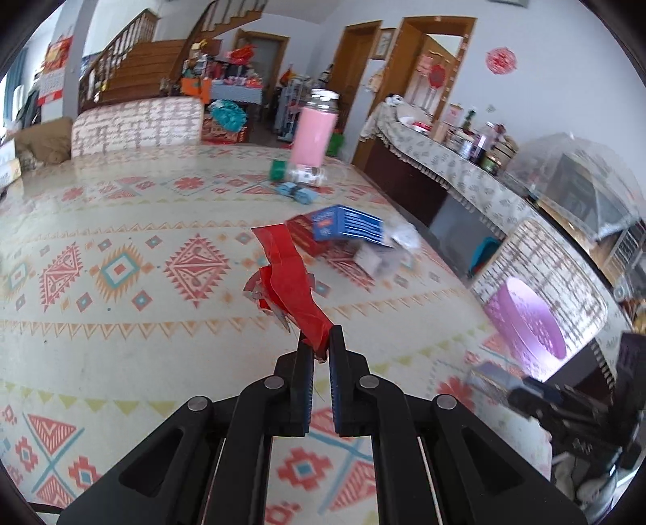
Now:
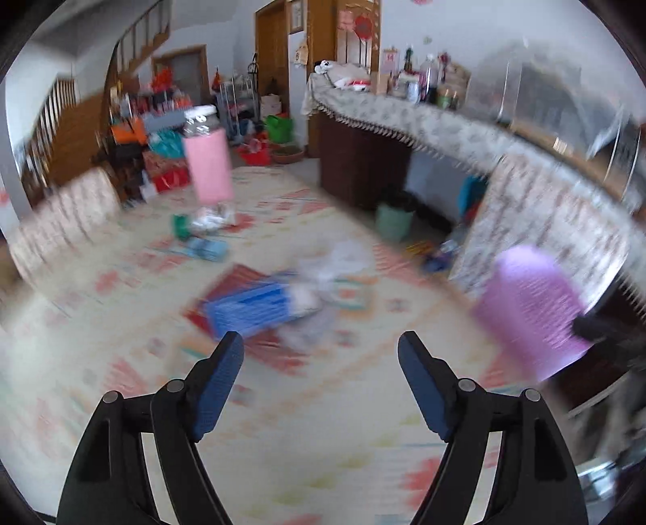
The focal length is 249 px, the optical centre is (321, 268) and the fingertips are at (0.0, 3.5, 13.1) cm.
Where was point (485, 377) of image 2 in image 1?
[486, 341]
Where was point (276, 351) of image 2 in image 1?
[351, 270]
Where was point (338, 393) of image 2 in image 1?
[394, 311]
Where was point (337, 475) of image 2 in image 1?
[392, 366]
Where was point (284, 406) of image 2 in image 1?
[354, 306]
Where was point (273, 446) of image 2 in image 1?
[344, 330]
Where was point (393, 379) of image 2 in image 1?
[431, 315]
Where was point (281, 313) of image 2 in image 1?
[377, 235]
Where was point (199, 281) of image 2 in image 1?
[290, 210]
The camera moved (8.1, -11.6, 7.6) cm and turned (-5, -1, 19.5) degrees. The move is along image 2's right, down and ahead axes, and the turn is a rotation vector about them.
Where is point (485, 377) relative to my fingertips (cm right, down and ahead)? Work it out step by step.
Match in image 1: (486, 341)
Lens distortion: too large to triangulate
Depth ≈ 19.4 cm
Right of the camera ≈ 16.6 cm
Down from the camera ≈ 11.1 cm
Offset = (right, down, depth) - fingertips = (16.6, 11.1, 19.4) - (0.0, 3.5, 13.1) = (16.6, 7.6, 6.3) cm
Between the fingers? no
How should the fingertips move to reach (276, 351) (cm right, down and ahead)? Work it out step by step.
Match in image 1: (351, 270)
Lens distortion: small
Without the rotation = (351, 270) rotated by (5, 1, -19.5) degrees = (351, 238)
Parallax in y = 238 - 351 = -113 px
Pixels from centre = 238 - 268 = -30 px
Depth = (focal length × move down - pixels from centre × move ahead) / parallax = (249 × (-11.6) - (-30) × 7.6) / (-113) = (-2888.4 - (-228)) / (-113) = -2660.4 / (-113) = 23.5 cm
Right of the camera ≈ -4.5 cm
Down from the camera ≈ 8.3 cm
Offset = (right, down, depth) - fingertips = (-4.5, 8.3, 23.5) - (0.0, 3.5, 13.1) = (-4.5, 4.8, 10.4) cm
Between the fingers? no
